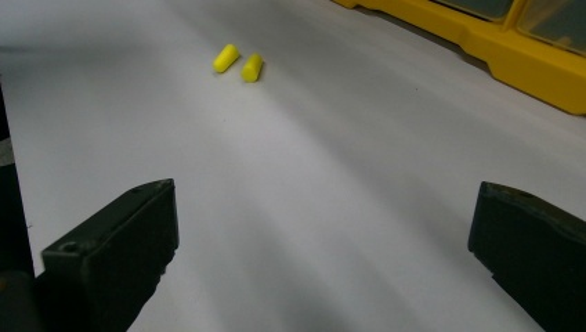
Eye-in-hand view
Tell me the distance between point (x=505, y=31) and the earplugs seen at (x=252, y=69).
16.7 centimeters.
Judge whether the earplugs seen at (x=252, y=69) lies more than 11 centimeters away from the camera.
Yes.
How far back from the lens is point (x=321, y=98)?
20.7 centimeters.
Can you measure point (x=375, y=206) to point (x=295, y=40)?
16.9 centimeters.
Which is the more faraway one, point (x=476, y=91) or point (x=559, y=60)?
Point (x=476, y=91).
Point (x=375, y=206) vs point (x=295, y=40), which is nearer the lens?
Point (x=375, y=206).
